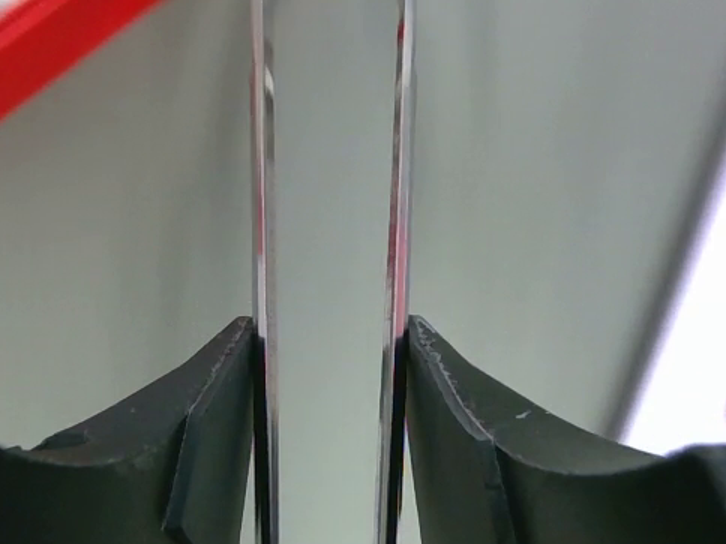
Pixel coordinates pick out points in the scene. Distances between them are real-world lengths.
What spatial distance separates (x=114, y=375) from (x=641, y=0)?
294 mm

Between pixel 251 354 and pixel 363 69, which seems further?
pixel 363 69

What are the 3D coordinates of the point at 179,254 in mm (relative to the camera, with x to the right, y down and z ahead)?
(-84, -8, 263)

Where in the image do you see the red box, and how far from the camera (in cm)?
[33,38], 20.5 cm

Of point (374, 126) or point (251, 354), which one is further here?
point (374, 126)

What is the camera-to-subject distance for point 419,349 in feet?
0.40

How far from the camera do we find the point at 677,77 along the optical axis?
0.882ft

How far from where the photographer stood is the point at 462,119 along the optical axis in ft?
0.87

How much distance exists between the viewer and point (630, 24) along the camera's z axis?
0.865ft

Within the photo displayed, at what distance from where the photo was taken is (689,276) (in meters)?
0.28

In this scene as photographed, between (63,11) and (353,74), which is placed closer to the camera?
(63,11)

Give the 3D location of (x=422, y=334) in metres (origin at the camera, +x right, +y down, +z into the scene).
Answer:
(0.013, 0.014, 0.130)

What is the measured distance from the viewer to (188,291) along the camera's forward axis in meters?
0.27

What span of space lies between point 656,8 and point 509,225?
0.378 ft

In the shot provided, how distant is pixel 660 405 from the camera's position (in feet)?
0.96

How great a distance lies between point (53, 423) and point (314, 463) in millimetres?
126

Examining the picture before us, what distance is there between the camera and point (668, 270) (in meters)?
0.28

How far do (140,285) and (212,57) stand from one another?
4.25 inches
